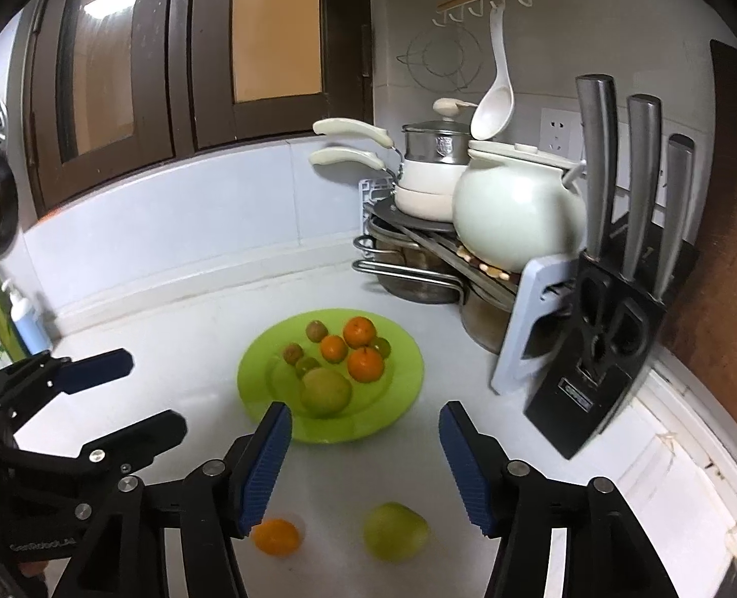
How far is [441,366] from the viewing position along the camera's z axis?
1.227 ft

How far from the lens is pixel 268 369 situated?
36.1 centimetres

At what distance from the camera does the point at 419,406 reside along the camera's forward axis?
322mm

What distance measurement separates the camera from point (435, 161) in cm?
40.8

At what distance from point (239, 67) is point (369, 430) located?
638 millimetres

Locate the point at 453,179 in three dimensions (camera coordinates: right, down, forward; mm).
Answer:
(117, -167, 398)

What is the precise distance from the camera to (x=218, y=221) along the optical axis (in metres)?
0.507

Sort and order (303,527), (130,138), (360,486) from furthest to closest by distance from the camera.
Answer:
(130,138), (360,486), (303,527)

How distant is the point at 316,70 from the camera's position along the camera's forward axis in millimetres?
497

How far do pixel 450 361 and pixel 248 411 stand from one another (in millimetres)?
250

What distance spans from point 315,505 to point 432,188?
406mm

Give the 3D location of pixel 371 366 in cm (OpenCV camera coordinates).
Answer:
(0.4, 7.3, 33.6)

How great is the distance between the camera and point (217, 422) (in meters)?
0.298

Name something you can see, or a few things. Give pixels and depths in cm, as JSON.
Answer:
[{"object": "black knife block", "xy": [599, 370], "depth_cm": 21.0}, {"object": "green plate", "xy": [254, 379], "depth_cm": 33.8}, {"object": "loose green pear", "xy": [395, 531], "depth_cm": 17.0}]

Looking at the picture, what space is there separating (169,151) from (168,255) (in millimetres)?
202

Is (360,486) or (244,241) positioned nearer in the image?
(360,486)

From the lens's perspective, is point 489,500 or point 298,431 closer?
point 489,500

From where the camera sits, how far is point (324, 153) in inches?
18.89
